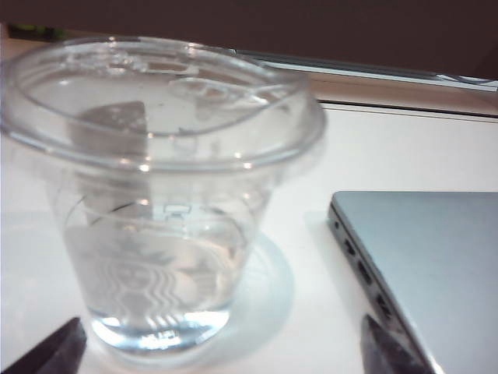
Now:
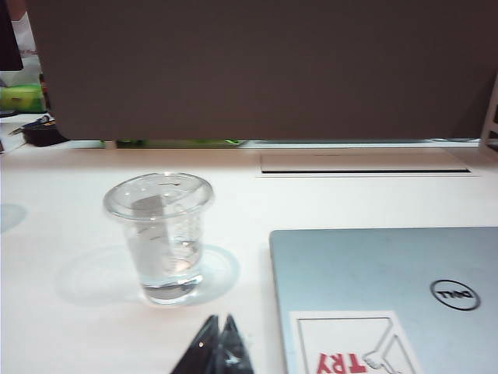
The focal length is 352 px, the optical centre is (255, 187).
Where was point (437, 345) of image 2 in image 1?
out of view
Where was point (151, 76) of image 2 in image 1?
out of view
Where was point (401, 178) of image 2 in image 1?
[438, 120]
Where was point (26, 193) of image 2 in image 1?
out of view
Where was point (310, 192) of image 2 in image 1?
[337, 130]
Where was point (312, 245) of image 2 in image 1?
[413, 221]
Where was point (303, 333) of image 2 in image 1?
out of view
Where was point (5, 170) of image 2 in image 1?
out of view
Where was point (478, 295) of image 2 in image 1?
out of view
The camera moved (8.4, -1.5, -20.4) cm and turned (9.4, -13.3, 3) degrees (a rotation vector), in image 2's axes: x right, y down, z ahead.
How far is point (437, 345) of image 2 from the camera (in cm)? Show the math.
Match in image 1: out of view, so can't triangulate
Depth by eye ≈ 27.1 cm
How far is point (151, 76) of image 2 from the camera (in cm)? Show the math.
Match in image 1: out of view, so can't triangulate
Depth by eye ≈ 67.0 cm
